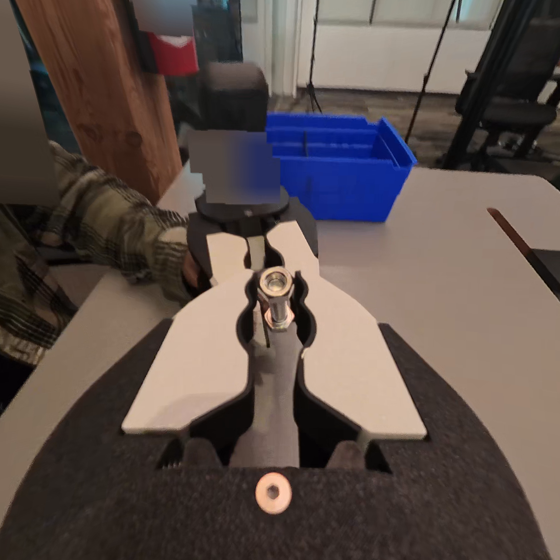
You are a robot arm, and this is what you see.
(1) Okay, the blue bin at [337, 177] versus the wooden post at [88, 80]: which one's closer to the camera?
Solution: blue bin
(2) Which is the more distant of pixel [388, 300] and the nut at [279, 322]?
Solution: pixel [388, 300]
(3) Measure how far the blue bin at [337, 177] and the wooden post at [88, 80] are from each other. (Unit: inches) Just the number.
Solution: 22.0
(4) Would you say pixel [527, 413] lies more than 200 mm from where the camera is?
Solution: Yes
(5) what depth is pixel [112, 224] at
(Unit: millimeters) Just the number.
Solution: 348
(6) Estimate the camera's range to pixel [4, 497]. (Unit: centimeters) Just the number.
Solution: 19.8
